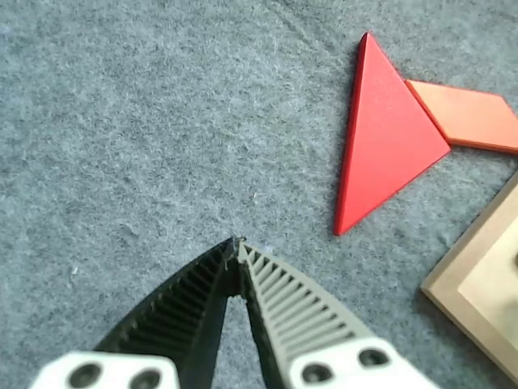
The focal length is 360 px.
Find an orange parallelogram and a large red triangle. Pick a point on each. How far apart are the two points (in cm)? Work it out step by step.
Orange parallelogram: at (469, 117), depth ~ 17.2 cm
Large red triangle: at (385, 137), depth ~ 16.6 cm
Difference in the image plane ~ 4.2 cm
Depth difference = 17.2 - 16.6 = 0.6 cm
Straight-line distance = sqrt(difference in the image plane**2 + depth difference**2) = sqrt(4.2**2 + 0.6**2) = 4.2 cm
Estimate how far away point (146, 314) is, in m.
0.09
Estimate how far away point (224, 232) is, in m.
0.16
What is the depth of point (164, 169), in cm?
16.4
